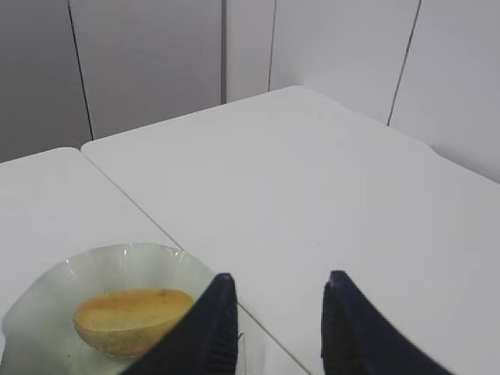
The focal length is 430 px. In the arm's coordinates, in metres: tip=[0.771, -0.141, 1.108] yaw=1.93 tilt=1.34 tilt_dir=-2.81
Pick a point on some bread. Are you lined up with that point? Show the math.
Bread: pixel (121, 324)
Spot straight below the gripper: below the picture
Gap right in the picture ≈ -0.115 m
Gap up in the picture ≈ 0.186 m
Picture right, in the arm's axes = (cos(yaw), sin(yaw)) = (cos(1.93), sin(1.93)) = (-0.352, 0.936)
Picture up, in the arm's axes = (-sin(yaw), cos(yaw)) = (-0.936, -0.352)
Move = gap right * picture right + gap up * picture up = -0.115 * (-0.352, 0.936) + 0.186 * (-0.936, -0.352) = (-0.134, -0.173) m
New position = tip + move = (0.771, -0.141) + (-0.134, -0.173) = (0.637, -0.314) m
Distance to move = sqrt((-0.134)^2 + (-0.173)^2) = 0.219 m
Lined up (within 0.02 m)? 0.219 >= 0.02, so no
